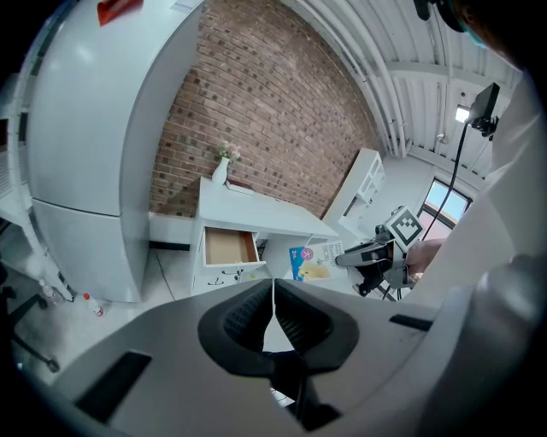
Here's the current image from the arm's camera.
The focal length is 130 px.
<question>Say which is nearer to the lens: point (x=308, y=157) or the box seen at (x=309, y=262).</question>
<answer>The box seen at (x=309, y=262).</answer>
<question>Next: point (x=286, y=141) or point (x=361, y=125), which is closer to the camera?</question>
<answer>Point (x=286, y=141).</answer>
<question>checking depth order, point (x=215, y=124) or point (x=361, y=163) nearer the camera?</question>
<answer>Point (x=215, y=124).</answer>
<question>Is point (x=323, y=257) nearer to the camera than point (x=211, y=241), or the other way round?</question>
<answer>Point (x=323, y=257).</answer>
